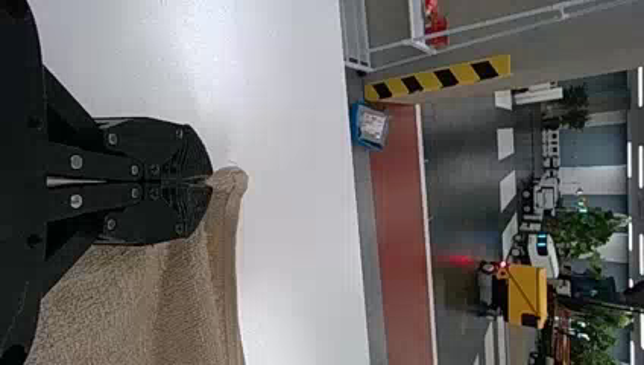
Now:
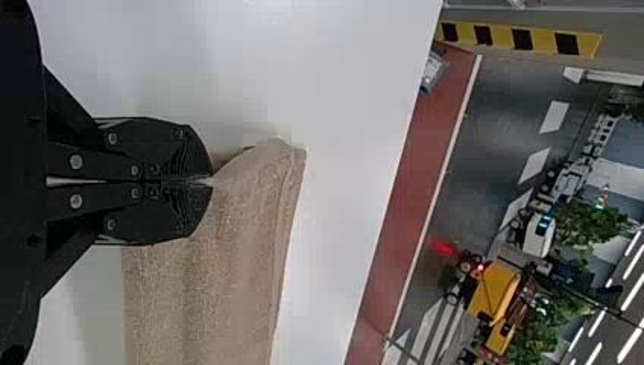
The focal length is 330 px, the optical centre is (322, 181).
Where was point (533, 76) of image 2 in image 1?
[472, 112]
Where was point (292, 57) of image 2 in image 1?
[173, 76]
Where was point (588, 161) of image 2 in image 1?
[553, 173]
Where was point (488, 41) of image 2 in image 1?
[418, 88]
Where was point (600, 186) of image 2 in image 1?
[574, 192]
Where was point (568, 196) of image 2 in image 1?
[551, 210]
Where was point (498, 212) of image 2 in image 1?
[495, 246]
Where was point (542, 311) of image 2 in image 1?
[584, 335]
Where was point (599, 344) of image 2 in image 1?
out of view
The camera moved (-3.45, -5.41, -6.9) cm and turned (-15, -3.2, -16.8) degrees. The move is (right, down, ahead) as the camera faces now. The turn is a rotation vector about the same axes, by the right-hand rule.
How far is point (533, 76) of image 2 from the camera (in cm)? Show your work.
Same point in image 1: (472, 112)
Lens distortion: small
With the camera's turn undone = (472, 112) rotated by (15, 3.2, 16.8) degrees = (536, 69)
Disparity in y = 69 − 76 = -7 px, too small to triangulate
Estimated depth ≈ 401.1 cm
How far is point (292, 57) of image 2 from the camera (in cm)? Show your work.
Same point in image 1: (173, 76)
Lens distortion: small
With the camera's turn undone = (173, 76) rotated by (15, 3.2, 16.8) degrees = (229, -69)
Disparity in y = -69 − 57 = -126 px
Pixels from centre = -69 − 181 = -250 px
Depth = (focal length × move down − pixels from centre × move ahead) ÷ disparity = (330 × (-5.41) − (-250) × (-6.9)) ÷ (-126) = (-1785.3 − 1725) ÷ (-126) = -3510.3 ÷ (-126) = 27.9 cm
